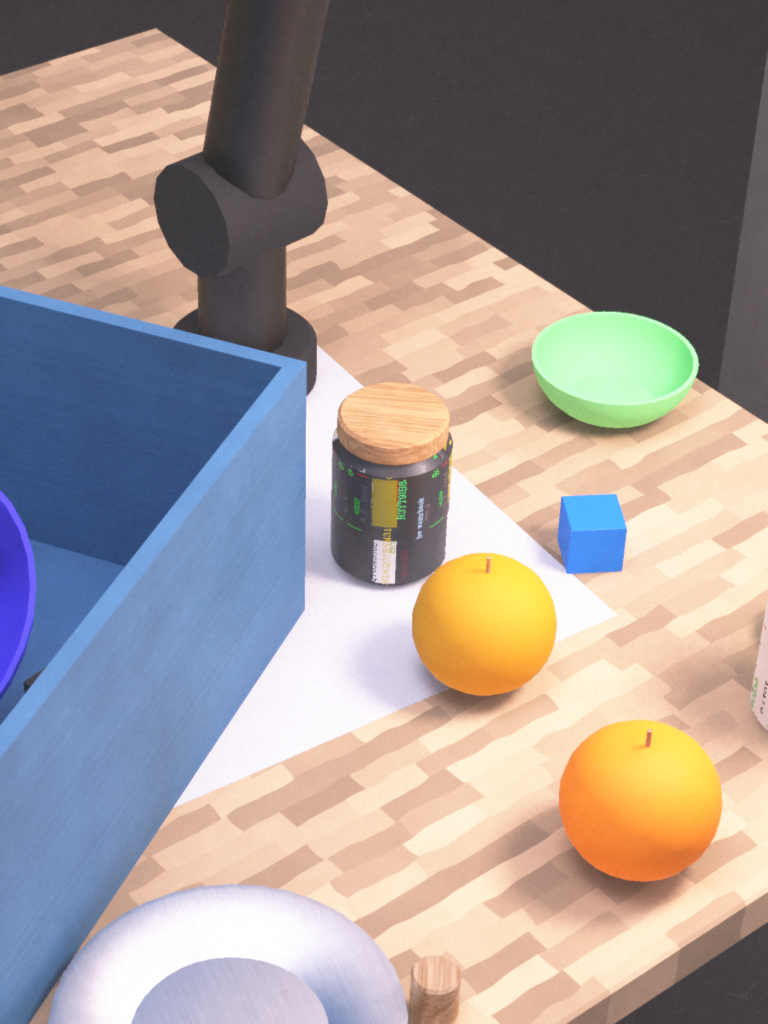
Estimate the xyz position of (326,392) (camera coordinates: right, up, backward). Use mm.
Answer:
(-37, 77, -1418)

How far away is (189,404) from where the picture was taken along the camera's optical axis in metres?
1.18

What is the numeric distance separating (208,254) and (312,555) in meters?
0.20

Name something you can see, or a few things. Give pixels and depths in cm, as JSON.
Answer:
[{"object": "cylinder", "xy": [434, 990], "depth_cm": 99.8}, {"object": "jar", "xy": [390, 483], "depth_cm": 121.3}]

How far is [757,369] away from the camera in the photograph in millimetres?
1988

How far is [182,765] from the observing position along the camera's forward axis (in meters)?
1.12

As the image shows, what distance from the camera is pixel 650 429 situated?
1.40m

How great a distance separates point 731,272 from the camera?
287.5 centimetres

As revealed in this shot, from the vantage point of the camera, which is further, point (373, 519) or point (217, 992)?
point (373, 519)

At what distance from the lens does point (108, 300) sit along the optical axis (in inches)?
58.97

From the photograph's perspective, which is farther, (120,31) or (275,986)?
(120,31)

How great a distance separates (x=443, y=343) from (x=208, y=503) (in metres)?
0.44

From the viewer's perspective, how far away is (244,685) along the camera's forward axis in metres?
1.18

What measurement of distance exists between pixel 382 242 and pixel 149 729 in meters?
0.60

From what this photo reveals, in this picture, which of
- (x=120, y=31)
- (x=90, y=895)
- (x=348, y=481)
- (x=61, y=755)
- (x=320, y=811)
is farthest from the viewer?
(x=120, y=31)

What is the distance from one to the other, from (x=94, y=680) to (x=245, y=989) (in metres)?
0.17

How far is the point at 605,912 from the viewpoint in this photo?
1.07 metres

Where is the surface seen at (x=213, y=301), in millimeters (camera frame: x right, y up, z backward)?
(-106, 131, -1363)
